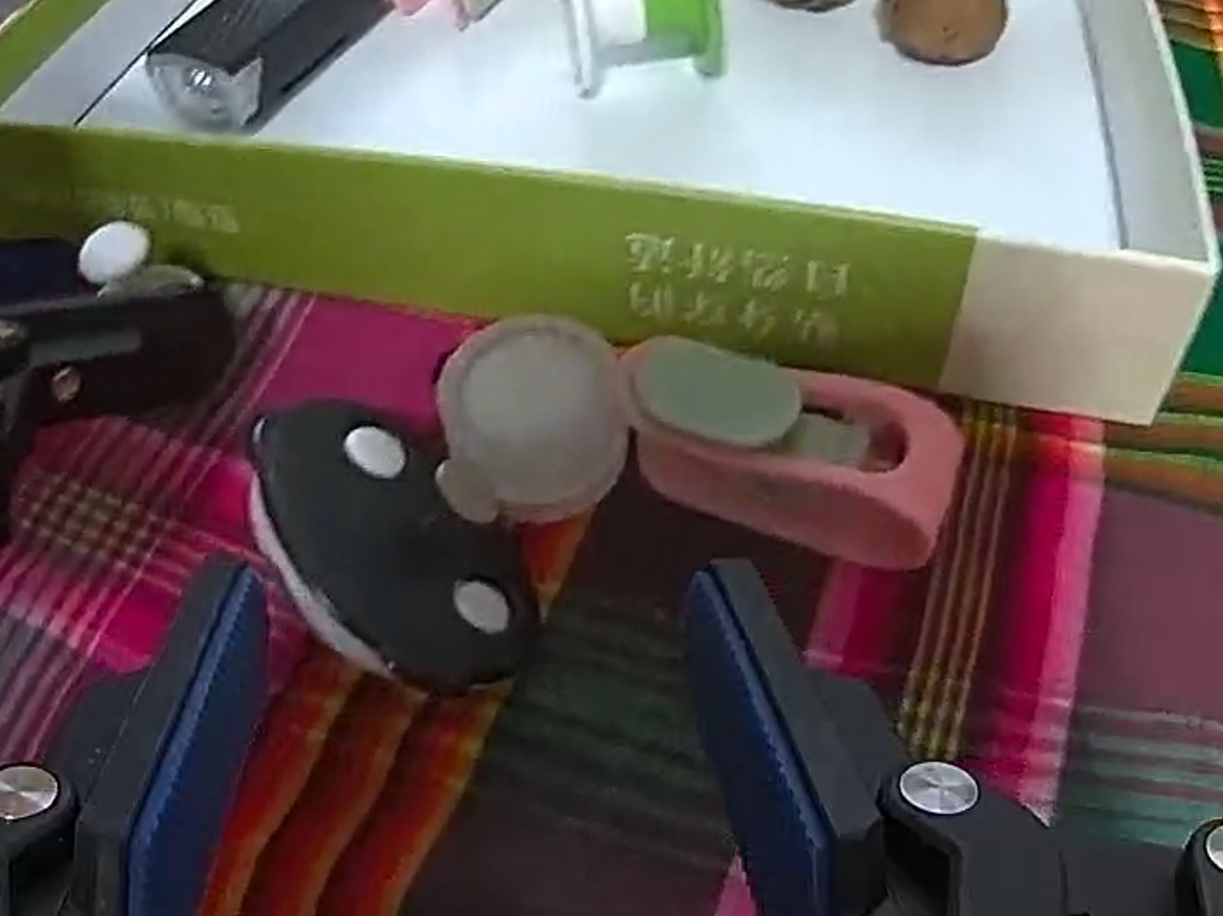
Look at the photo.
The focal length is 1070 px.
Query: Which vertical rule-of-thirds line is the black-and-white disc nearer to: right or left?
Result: Left.
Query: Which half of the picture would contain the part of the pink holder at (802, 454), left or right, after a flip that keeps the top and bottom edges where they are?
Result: Left.
